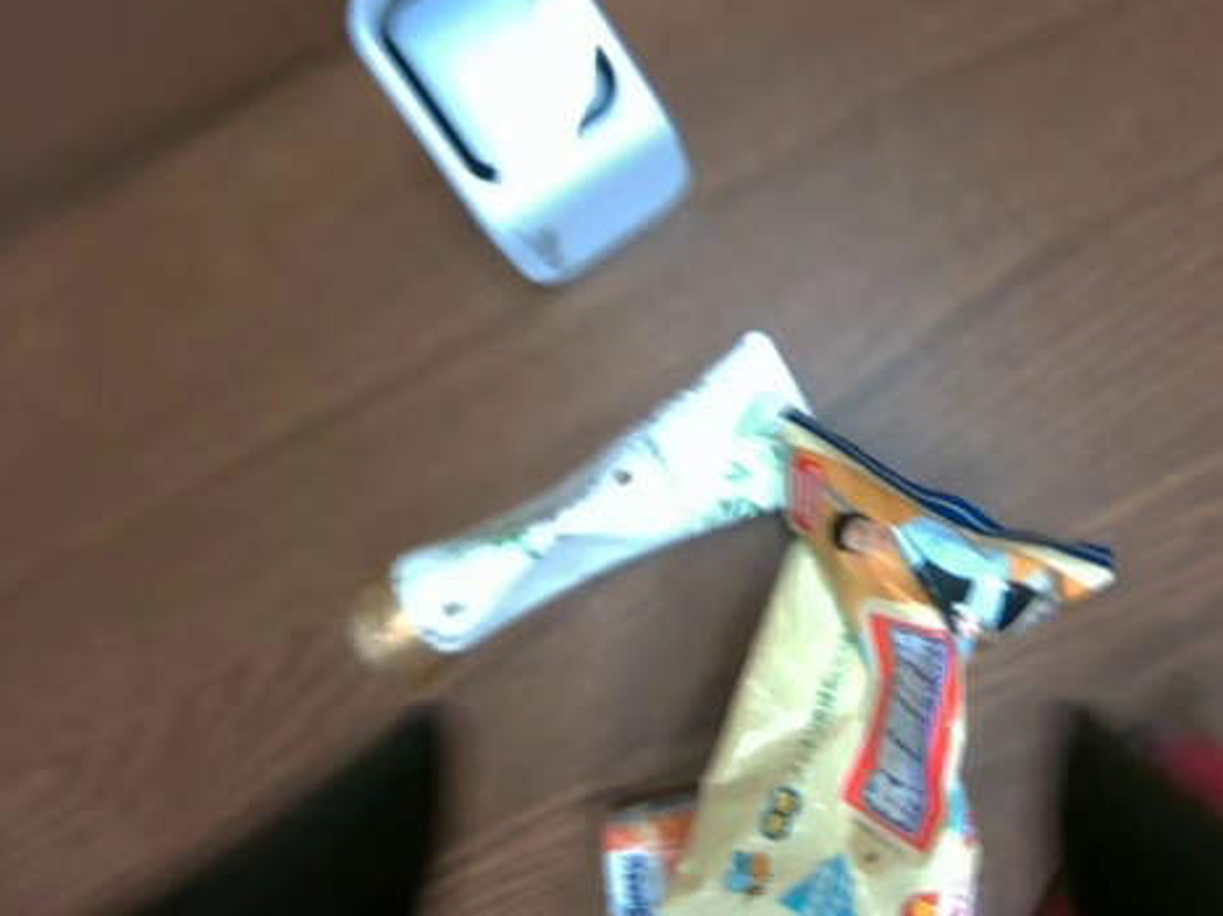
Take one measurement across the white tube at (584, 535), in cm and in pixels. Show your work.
True span ~ 20.4 cm
Endpoints: (390, 661), (800, 396)
Span in pixels = sqrt((800 - 390)**2 + (661 - 396)**2) = 488 px
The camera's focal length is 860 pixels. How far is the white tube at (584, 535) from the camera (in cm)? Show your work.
Distance from the camera = focal length * true span / span in pixels = 860 * 20.4 / 488 = 36.0 cm
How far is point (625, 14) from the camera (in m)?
0.424
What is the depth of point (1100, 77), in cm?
40.4
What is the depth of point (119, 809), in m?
0.396
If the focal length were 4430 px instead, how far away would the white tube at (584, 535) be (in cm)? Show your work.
Distance from the camera = focal length * true span / span in pixels = 4430 * 20.4 / 488 = 185.2 cm
